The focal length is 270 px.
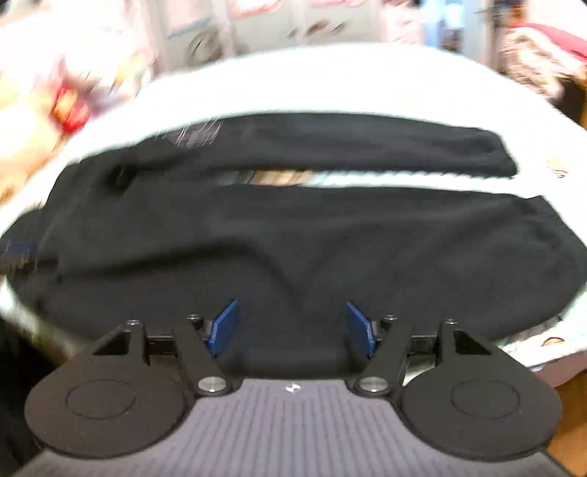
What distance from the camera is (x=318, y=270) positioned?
212 mm

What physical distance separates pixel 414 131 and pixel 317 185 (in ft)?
0.59

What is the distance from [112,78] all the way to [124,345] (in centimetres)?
160.1

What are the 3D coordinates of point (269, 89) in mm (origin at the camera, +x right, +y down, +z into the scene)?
(-72, -409, 660)

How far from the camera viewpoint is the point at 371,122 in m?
0.38

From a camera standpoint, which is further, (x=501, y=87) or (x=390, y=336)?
(x=501, y=87)

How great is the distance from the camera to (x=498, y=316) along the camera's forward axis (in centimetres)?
15.2

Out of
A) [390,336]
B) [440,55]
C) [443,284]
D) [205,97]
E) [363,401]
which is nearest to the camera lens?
[363,401]

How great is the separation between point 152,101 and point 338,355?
3.894 feet

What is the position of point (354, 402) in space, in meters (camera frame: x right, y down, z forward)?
(0.013, 0.037, 0.053)

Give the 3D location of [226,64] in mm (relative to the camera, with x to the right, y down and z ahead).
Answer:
(-388, -982, 1260)

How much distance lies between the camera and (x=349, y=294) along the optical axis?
0.19 meters

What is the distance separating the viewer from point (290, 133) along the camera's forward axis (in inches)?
15.06

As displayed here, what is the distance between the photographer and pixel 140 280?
0.727ft

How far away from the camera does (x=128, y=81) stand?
1080 millimetres

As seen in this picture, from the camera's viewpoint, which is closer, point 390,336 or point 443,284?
point 390,336

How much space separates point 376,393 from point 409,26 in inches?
103.13

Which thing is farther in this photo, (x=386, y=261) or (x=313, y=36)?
(x=313, y=36)

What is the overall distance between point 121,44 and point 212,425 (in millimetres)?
1877

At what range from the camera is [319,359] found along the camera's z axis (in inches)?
5.83

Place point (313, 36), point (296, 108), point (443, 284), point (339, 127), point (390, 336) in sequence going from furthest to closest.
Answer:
point (313, 36)
point (296, 108)
point (339, 127)
point (443, 284)
point (390, 336)

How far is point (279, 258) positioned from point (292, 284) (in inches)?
1.14

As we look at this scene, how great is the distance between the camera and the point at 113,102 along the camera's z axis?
108.8 centimetres
